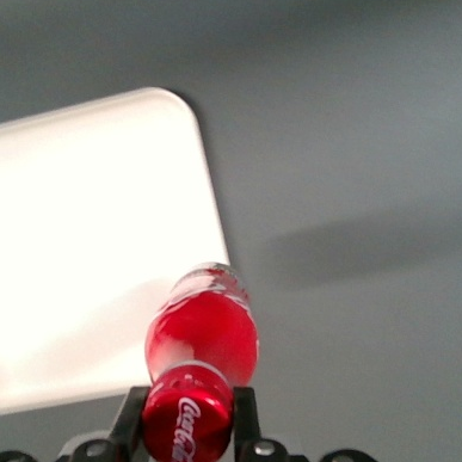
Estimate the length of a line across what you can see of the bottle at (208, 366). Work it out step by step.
Actual span ≈ 4.4 cm
Edges: (147, 364), (253, 369)
Span in pixels = √((253 − 147)² + (369 − 364)²) = 106 px
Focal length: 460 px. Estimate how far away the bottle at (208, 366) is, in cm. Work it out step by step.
Depth = focal length × actual span / span in pixels = 460 × 4.4 / 106 = 19.1 cm
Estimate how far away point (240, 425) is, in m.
0.121
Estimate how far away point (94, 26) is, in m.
0.374
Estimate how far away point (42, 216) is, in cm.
41.5
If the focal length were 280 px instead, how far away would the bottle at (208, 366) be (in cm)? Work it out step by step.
Depth = focal length × actual span / span in pixels = 280 × 4.4 / 106 = 11.6 cm
